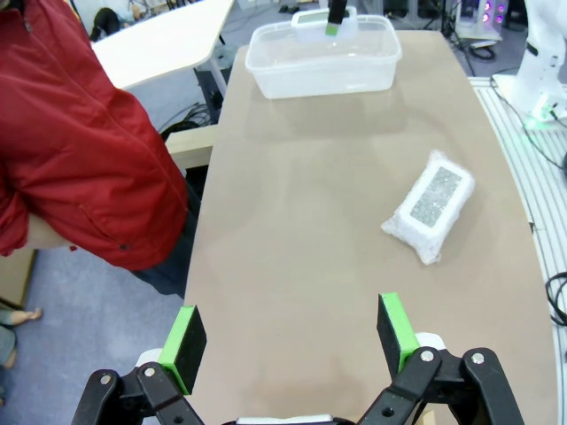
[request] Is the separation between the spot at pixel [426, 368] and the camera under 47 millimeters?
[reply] No
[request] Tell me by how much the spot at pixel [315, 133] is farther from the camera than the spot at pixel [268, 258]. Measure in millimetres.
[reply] 112
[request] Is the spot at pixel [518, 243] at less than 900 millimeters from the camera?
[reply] Yes
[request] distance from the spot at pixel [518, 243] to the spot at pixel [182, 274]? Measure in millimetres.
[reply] 763
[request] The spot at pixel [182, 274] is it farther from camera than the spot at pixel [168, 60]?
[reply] No
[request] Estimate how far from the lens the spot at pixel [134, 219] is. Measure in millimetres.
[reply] 592
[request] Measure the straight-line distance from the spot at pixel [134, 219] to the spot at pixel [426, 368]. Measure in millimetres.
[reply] 615
